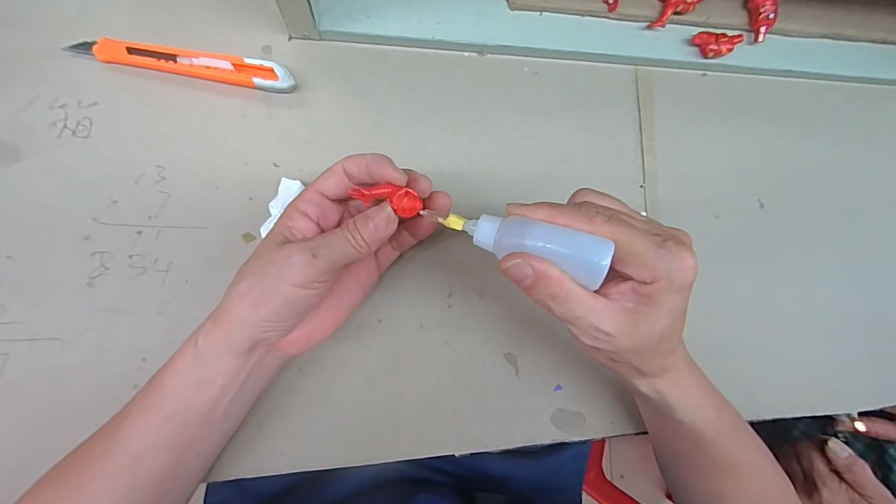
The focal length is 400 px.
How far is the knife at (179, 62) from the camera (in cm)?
26.5
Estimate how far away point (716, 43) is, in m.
0.303
